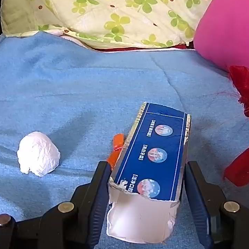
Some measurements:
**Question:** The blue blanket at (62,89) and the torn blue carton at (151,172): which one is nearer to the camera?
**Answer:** torn blue carton

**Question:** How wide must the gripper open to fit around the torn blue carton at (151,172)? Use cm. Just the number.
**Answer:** 3.9

